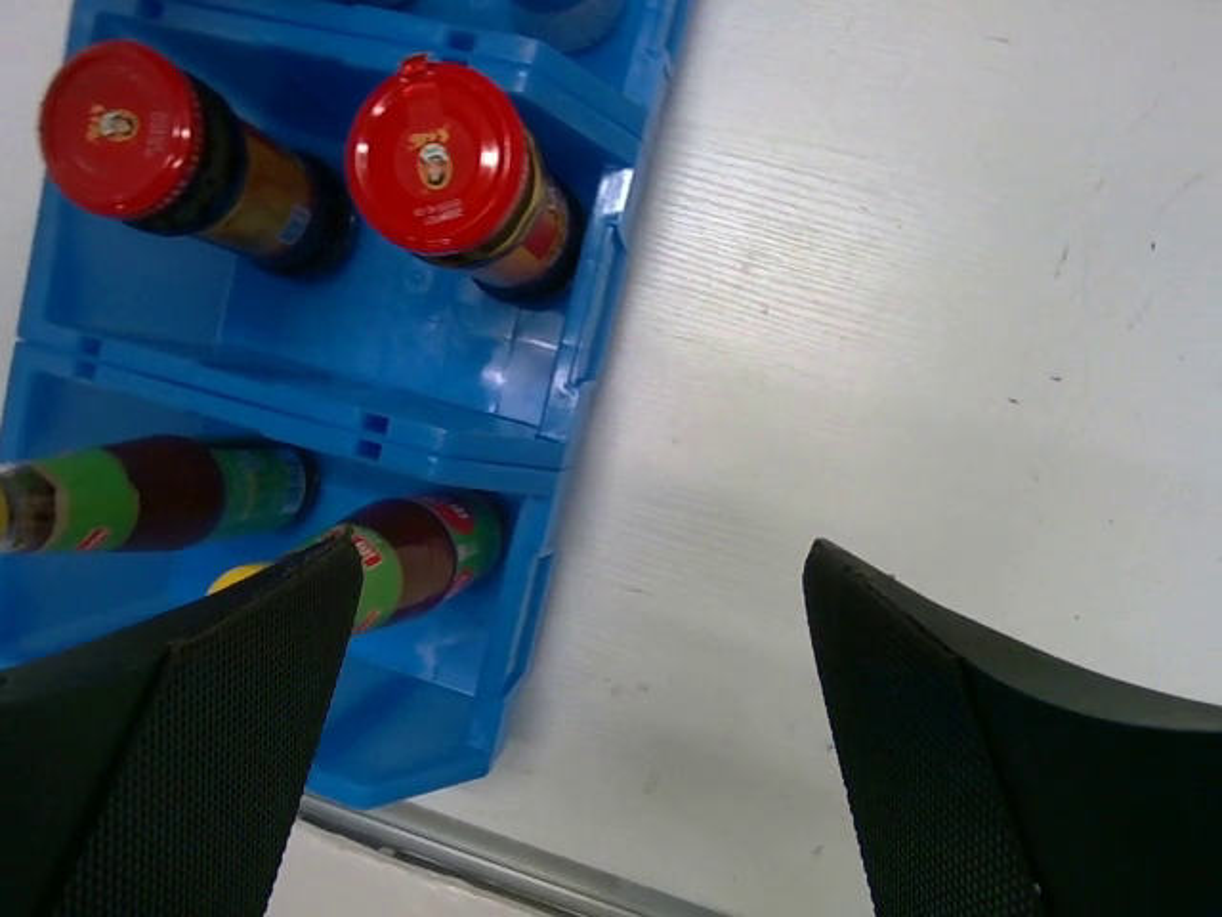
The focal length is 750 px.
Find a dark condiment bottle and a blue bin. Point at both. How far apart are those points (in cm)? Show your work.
Dark condiment bottle: pixel (159, 491), depth ≈ 30.5 cm
Blue bin: pixel (422, 383), depth ≈ 40.9 cm
Gap across the image ≈ 10.0 cm
Depth gap = 40.9 - 30.5 = 10.4 cm
Distance = sqrt(gap across the image^2 + depth gap^2) = sqrt(10.0^2 + 10.4^2) = 14.4 cm
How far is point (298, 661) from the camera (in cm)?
12.1
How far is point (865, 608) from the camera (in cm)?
11.3
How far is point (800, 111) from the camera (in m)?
0.371
